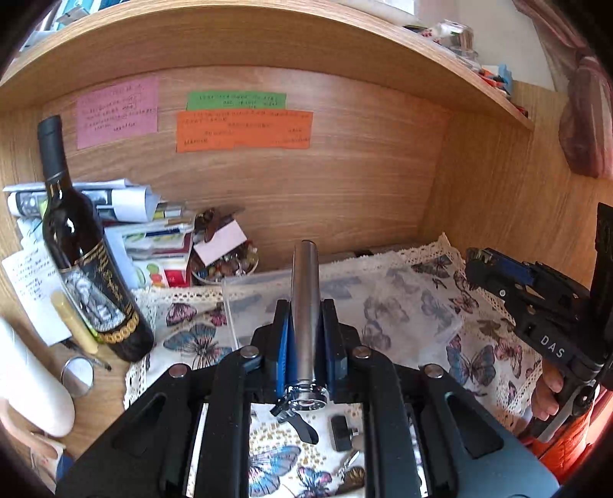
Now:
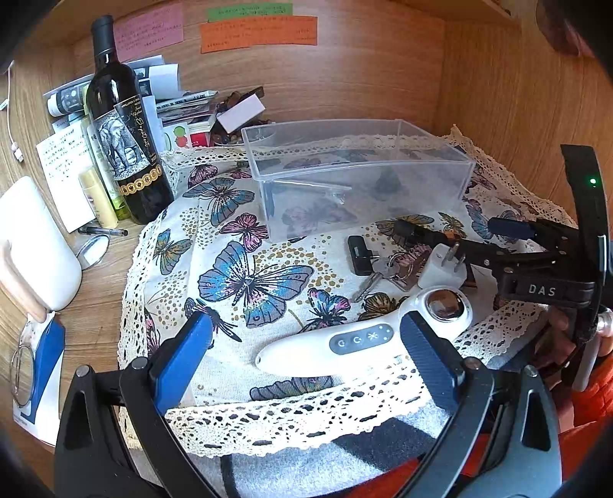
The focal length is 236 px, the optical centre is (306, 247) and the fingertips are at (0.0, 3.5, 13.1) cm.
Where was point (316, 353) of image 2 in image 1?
out of view
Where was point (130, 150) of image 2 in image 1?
[102, 307]
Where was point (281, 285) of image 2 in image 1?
[274, 463]
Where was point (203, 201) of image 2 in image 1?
[186, 358]
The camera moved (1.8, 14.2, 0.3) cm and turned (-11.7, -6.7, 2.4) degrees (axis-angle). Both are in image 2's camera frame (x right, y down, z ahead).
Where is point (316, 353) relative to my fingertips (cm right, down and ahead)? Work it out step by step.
Same point in image 1: out of view, so can't triangulate
Depth by eye: about 13.3 cm
Right of the camera: about 0.6 cm
Down from the camera: about 6.4 cm
Offset = (right, down, depth) - fingertips = (0.6, 6.4, 13.3) - (0.0, 3.5, 13.1) = (0.6, 2.9, 0.2) cm
Is that point where the fingertips would close? no
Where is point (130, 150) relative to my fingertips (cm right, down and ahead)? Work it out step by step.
Same point in image 1: (102, 307)
Lens distortion: too large to triangulate
Depth by eye: about 19.4 cm
Right of the camera: about -20.1 cm
Down from the camera: about -11.1 cm
Offset = (right, down, depth) - fingertips = (-20.1, -11.1, 19.4) - (0.0, 3.5, 13.1) = (-20.1, -14.6, 6.3) cm
Is that point where the fingertips would close? no
